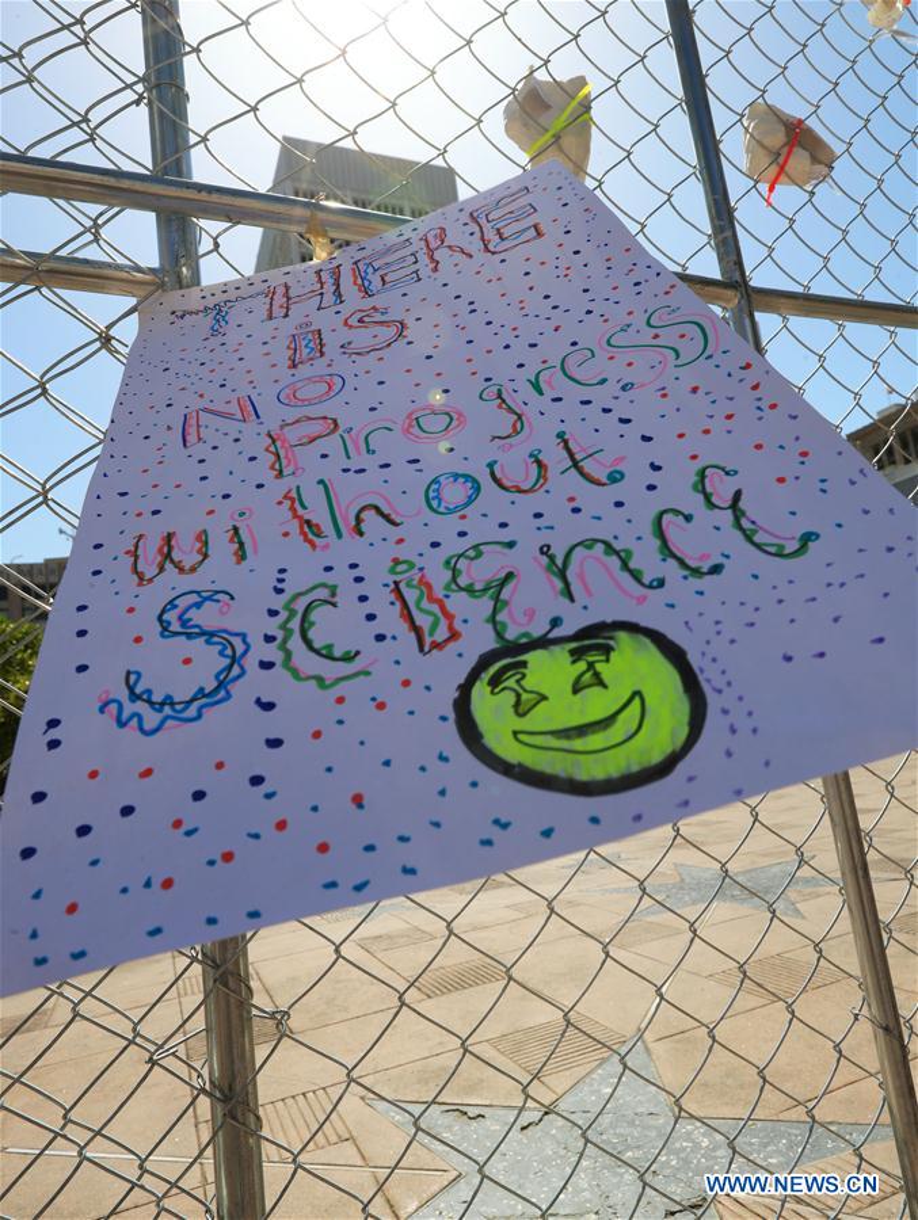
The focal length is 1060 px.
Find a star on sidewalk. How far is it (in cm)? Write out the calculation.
Pixel: (727, 887)
Opposite edges: (605, 892), (835, 884)
Span in the image = √((835 − 605)² + (892 − 884)²) = 230 px
Physical span ≈ 100.0 cm
Depth = focal length × physical span ÷ span in the image = 1060 × 100.0 ÷ 230 = 460.9 cm
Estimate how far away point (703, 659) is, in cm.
108.0
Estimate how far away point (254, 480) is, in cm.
128.3
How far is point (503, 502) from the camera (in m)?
1.24
